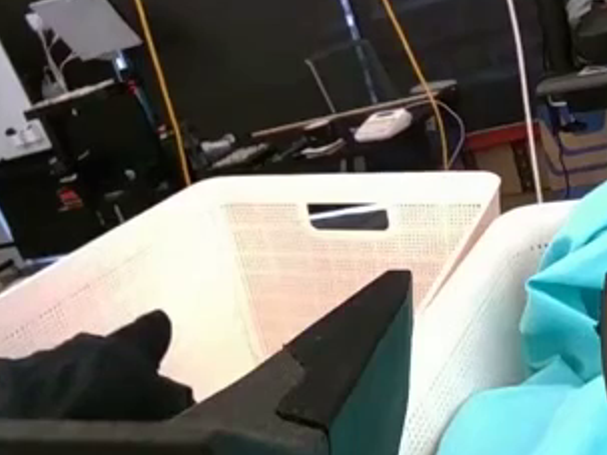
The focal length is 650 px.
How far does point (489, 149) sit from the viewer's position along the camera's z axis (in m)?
3.19

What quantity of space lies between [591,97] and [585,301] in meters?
0.81

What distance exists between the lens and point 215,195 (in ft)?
2.16

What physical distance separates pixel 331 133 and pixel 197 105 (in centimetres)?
133.9

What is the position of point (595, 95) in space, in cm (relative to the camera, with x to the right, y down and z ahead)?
(49.1, -22.2, 101.5)

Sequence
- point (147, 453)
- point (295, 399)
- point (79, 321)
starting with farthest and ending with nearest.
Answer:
point (79, 321) > point (295, 399) > point (147, 453)

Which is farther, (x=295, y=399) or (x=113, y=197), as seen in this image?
(x=113, y=197)

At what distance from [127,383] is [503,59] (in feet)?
9.89

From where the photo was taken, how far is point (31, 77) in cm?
401.3

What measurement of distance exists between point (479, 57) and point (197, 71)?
1517 millimetres

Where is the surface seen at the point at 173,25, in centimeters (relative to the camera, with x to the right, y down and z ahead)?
(-67.1, -107.8, 357.7)

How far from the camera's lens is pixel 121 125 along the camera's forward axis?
2514 millimetres

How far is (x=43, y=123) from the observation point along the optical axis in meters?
2.70

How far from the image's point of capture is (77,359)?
36.7 cm

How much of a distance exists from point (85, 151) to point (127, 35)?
1.21 meters

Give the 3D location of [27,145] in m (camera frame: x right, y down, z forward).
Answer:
(-1.456, -0.451, 3.815)

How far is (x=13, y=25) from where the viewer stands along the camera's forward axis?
394.9cm

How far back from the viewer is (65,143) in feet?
8.77

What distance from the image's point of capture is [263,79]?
137.30 inches

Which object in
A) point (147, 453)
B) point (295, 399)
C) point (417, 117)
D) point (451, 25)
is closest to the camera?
point (147, 453)

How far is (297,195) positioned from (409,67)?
2753 millimetres

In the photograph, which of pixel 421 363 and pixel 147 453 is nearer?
pixel 147 453

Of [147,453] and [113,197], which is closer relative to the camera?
[147,453]
